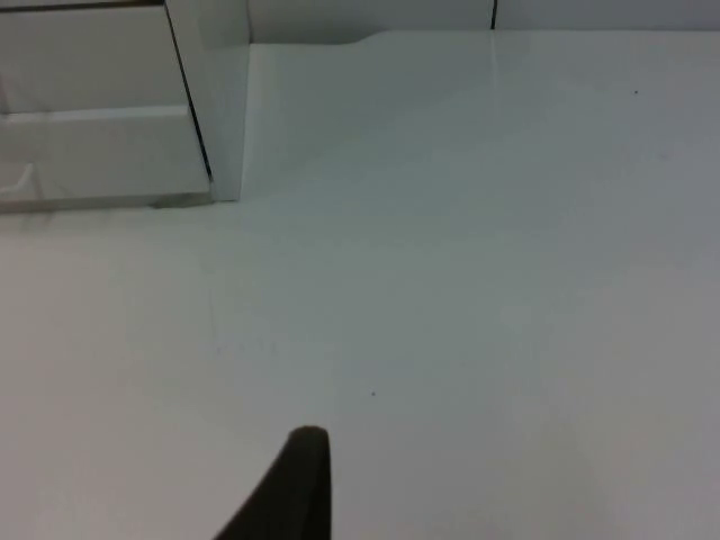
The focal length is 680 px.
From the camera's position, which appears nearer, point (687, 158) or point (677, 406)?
point (677, 406)

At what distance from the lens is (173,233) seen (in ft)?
1.794

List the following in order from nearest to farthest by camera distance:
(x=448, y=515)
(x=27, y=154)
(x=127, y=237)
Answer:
(x=448, y=515) → (x=27, y=154) → (x=127, y=237)

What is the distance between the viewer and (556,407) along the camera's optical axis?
428 mm

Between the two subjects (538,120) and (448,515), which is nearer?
(448,515)

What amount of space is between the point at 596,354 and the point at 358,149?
0.888 ft

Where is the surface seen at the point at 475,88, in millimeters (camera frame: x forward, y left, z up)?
(642, -109, 188)

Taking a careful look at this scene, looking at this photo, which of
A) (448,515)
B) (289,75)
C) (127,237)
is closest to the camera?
(448,515)

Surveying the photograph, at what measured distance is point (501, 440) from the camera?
417 mm

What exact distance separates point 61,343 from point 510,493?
0.318 meters

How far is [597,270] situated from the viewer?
19.48 inches

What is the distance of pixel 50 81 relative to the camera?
1.523 feet

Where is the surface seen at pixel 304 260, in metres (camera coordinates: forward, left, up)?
(0.520, 0.041, 0.022)

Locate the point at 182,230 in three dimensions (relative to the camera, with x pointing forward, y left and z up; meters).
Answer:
(0.548, 0.140, 0.048)

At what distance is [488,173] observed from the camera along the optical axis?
567 mm

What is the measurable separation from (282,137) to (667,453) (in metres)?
0.399

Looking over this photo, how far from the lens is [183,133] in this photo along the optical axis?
49.5 cm

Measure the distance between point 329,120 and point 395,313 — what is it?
0.749 feet

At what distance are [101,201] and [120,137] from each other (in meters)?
0.084

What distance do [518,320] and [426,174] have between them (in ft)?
0.531

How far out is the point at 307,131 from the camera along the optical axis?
0.618 metres

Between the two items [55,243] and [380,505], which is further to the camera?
[55,243]

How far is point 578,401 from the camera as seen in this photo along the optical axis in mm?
431
